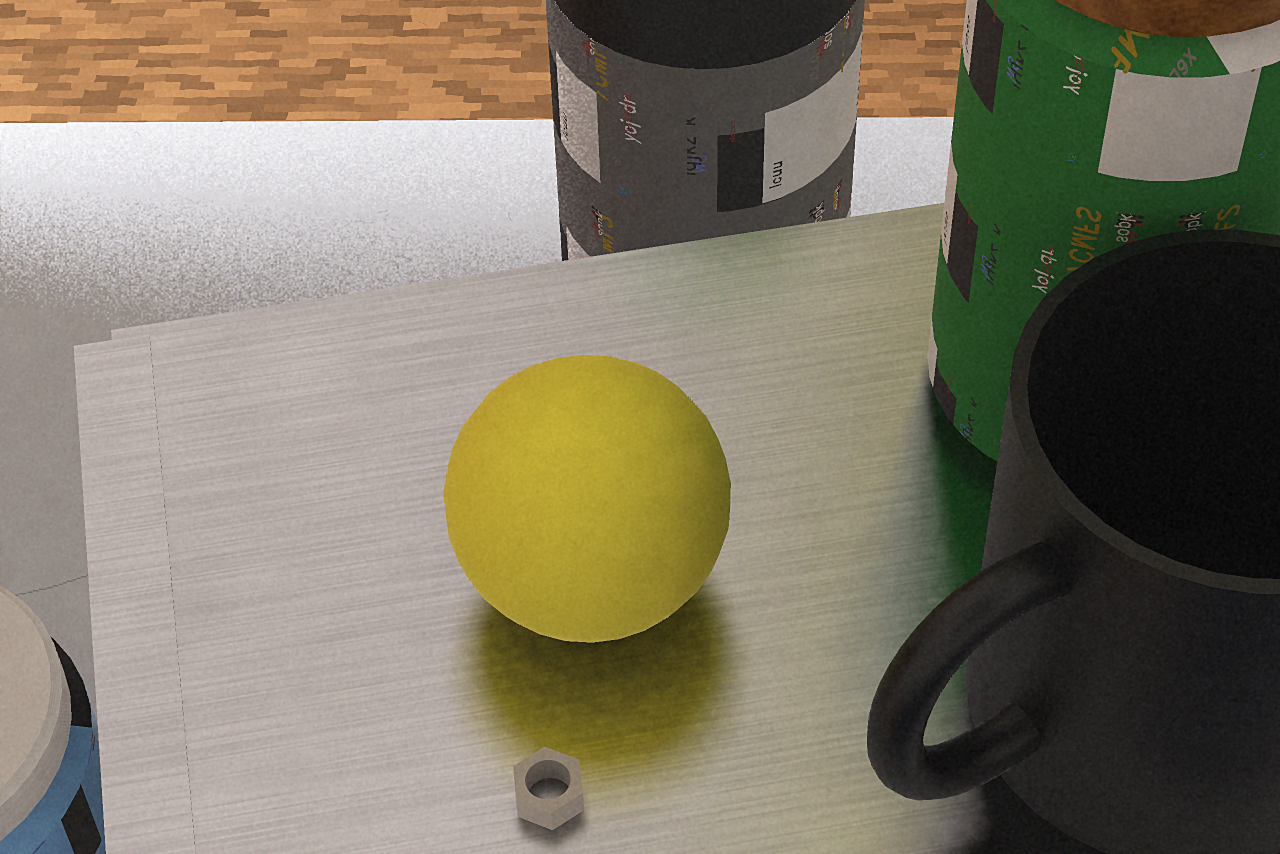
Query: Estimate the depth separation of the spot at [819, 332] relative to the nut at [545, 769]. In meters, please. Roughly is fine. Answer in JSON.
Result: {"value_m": 0.07}
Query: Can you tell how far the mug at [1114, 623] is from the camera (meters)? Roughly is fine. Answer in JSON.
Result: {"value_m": 0.42}
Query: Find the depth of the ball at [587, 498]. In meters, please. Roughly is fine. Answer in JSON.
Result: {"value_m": 0.47}
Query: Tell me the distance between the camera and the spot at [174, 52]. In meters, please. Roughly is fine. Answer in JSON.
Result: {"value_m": 1.87}
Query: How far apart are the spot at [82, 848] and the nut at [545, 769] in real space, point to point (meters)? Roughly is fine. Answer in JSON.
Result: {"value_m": 0.14}
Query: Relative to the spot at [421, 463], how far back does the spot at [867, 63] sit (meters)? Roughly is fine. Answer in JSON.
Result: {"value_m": 1.31}
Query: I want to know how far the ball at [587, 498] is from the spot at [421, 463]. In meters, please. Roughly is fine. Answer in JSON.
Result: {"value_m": 0.08}
